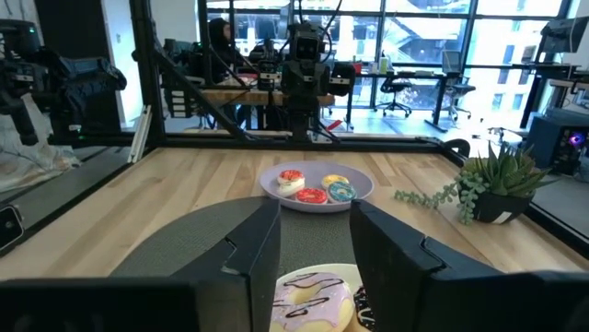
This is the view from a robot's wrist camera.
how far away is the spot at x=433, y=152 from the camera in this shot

Approximately 0.76 metres

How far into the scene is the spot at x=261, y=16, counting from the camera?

Approximately 3.81 metres

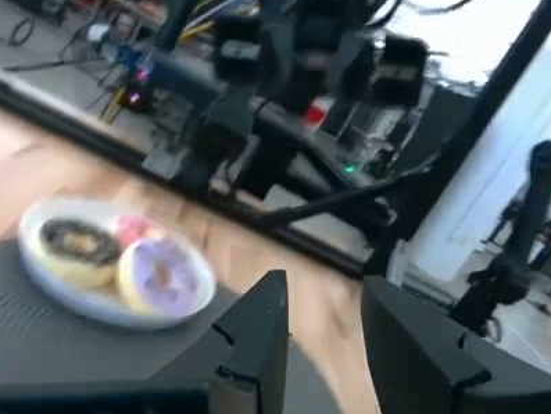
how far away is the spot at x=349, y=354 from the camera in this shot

Approximately 0.57 metres

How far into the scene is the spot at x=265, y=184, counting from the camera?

Approximately 1.17 metres

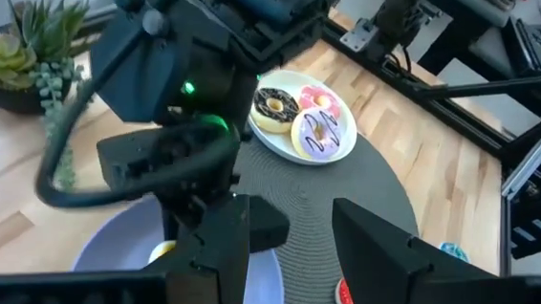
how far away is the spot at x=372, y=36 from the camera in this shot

Approximately 0.67 metres

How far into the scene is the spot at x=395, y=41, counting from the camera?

Approximately 0.66 metres

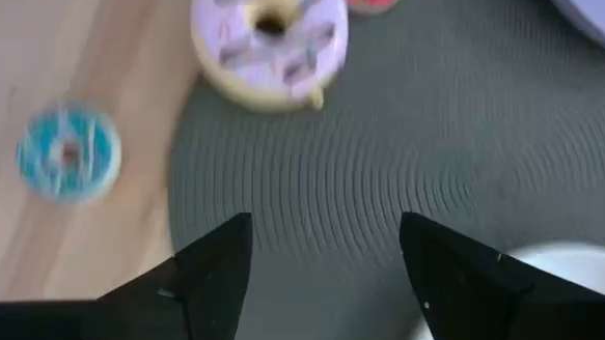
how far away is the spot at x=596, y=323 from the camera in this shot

Approximately 0.05 metres

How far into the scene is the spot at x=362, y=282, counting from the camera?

Approximately 0.19 metres

